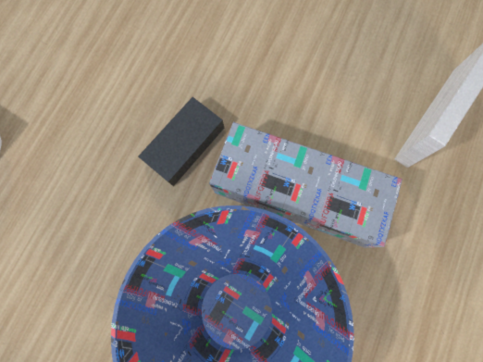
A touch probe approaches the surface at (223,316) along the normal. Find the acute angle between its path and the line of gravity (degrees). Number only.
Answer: 0
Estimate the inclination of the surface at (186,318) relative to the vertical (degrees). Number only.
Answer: 37
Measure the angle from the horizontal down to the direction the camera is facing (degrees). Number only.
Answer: 79
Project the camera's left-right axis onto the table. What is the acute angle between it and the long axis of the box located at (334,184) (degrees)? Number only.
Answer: 20
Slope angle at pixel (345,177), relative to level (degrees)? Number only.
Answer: 0
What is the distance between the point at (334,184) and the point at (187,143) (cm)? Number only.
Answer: 12.6
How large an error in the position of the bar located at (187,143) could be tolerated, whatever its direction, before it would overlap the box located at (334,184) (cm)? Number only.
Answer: 1.6
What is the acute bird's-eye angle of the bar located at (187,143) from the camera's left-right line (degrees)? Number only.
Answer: 51
